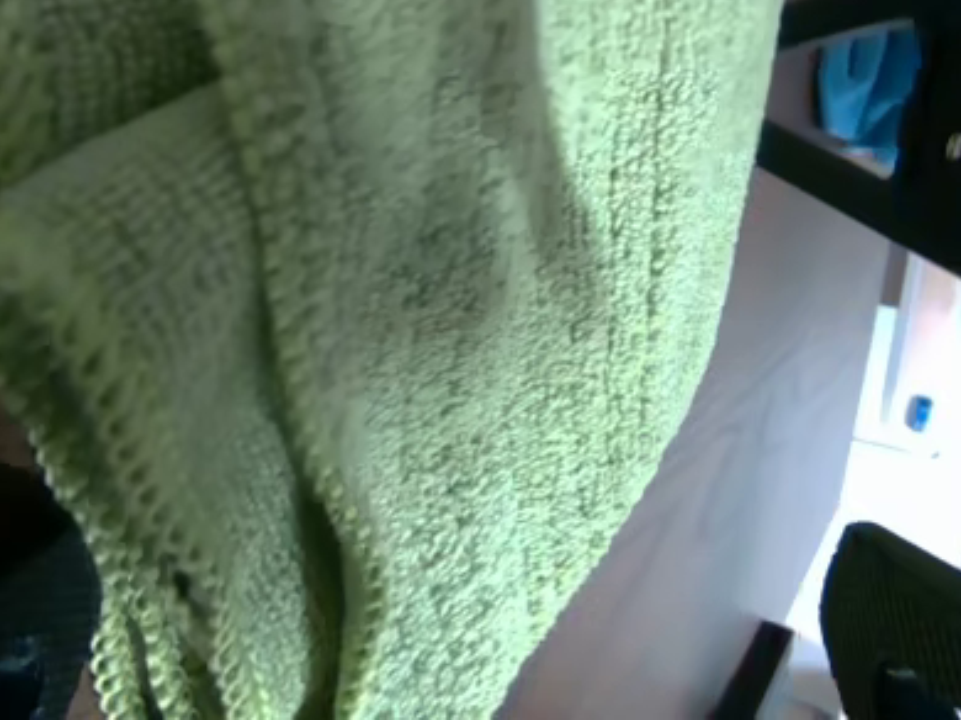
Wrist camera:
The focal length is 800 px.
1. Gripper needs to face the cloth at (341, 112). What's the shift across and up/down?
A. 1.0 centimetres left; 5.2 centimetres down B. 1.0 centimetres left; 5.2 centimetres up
B
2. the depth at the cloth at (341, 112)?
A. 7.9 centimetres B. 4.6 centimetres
A
